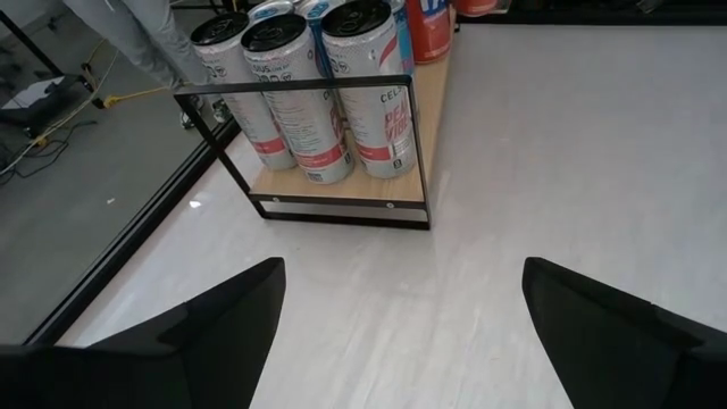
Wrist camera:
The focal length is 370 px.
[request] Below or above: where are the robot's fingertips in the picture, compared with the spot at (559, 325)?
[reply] above
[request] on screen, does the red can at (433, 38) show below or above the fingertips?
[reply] above
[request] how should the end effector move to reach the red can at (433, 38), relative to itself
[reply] 71 mm to the right, then 99 mm up, then 400 mm forward
